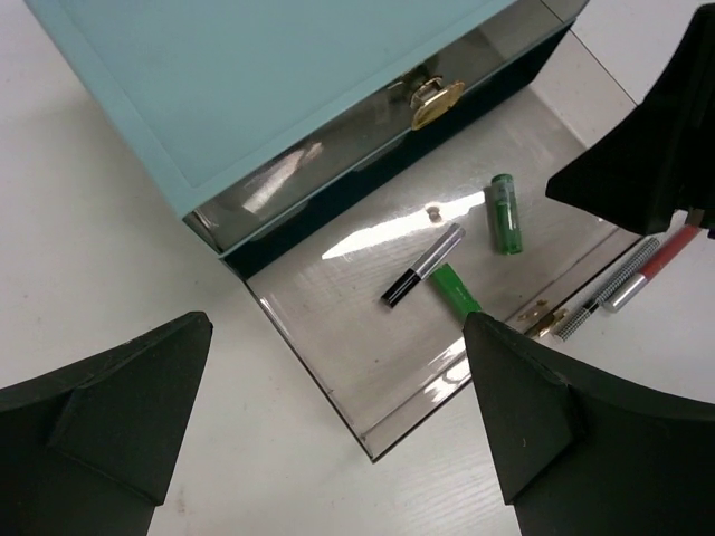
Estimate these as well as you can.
Which border of the frame, left or right, lies nearest the green tube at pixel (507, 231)?
Answer: right
If the gripper's shell got scuffed by the green tube, which side, left or right in the camera's view, would the scuff most likely be on?
Answer: right
